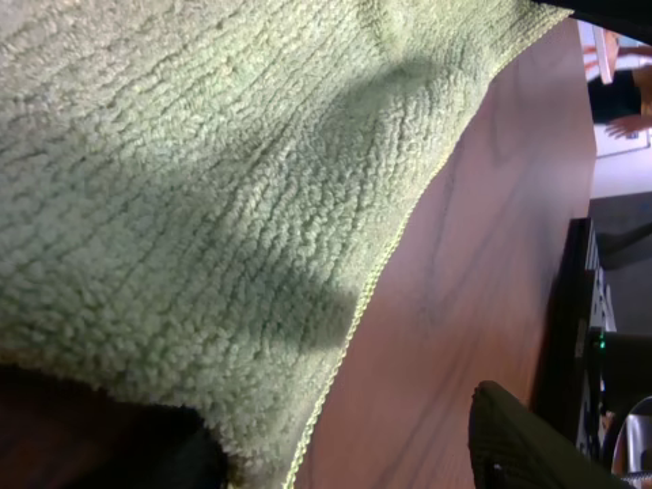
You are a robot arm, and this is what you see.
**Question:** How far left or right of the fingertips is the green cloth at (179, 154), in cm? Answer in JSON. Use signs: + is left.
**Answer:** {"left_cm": 3.1}

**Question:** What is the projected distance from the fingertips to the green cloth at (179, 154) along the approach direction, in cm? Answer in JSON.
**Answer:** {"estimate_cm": 1.3}

